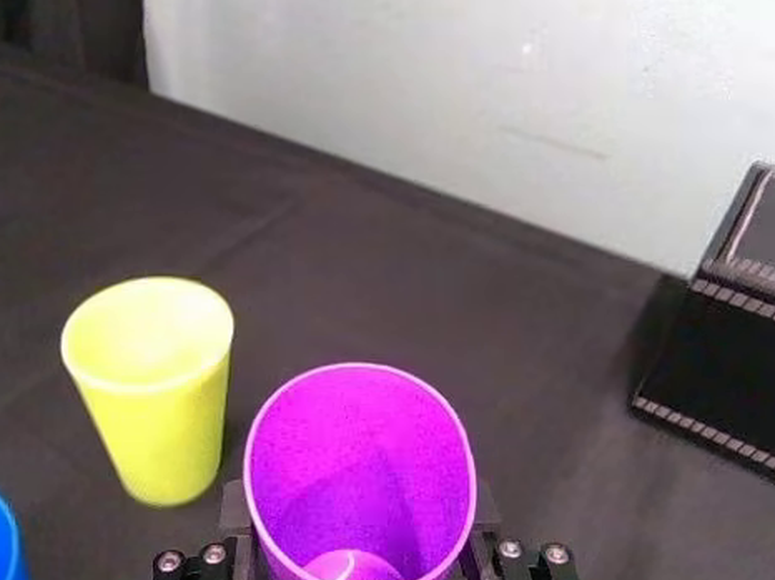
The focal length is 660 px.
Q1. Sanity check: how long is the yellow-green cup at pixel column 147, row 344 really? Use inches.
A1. ~4in

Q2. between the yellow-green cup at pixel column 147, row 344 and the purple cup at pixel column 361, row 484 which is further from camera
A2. the yellow-green cup

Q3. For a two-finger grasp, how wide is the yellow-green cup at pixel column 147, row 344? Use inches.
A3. ~2in

